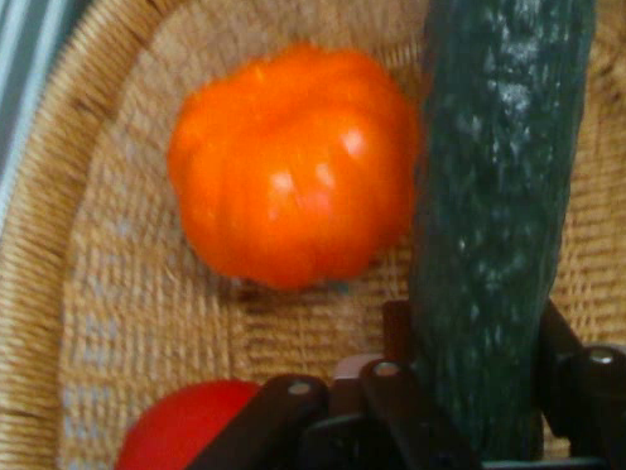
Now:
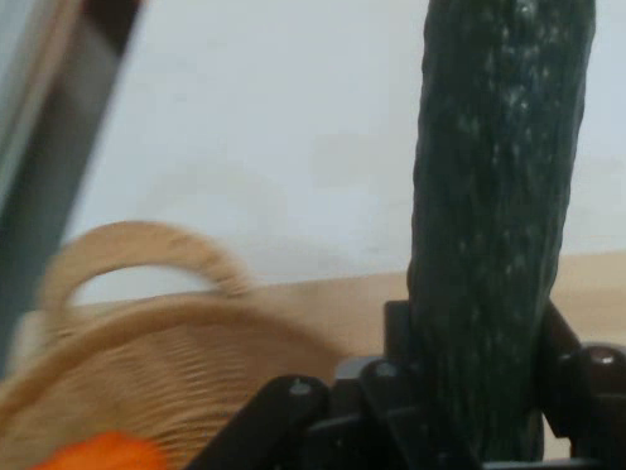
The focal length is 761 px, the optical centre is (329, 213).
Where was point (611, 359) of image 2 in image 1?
on the gripper
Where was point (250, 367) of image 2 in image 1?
out of view
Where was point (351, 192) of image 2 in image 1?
out of view
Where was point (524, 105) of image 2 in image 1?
moved
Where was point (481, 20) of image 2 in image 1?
moved
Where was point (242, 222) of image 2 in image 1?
out of view
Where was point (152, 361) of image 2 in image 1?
out of view
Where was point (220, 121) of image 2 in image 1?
out of view
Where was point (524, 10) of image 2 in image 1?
moved
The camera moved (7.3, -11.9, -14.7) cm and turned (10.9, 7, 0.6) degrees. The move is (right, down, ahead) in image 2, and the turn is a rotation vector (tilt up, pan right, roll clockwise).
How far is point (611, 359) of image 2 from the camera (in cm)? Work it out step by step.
In image 1: it moves with the camera, so can't triangulate
Depth ≈ 13.7 cm
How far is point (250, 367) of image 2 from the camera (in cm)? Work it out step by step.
In image 1: out of view, so can't triangulate
Depth ≈ 41.3 cm
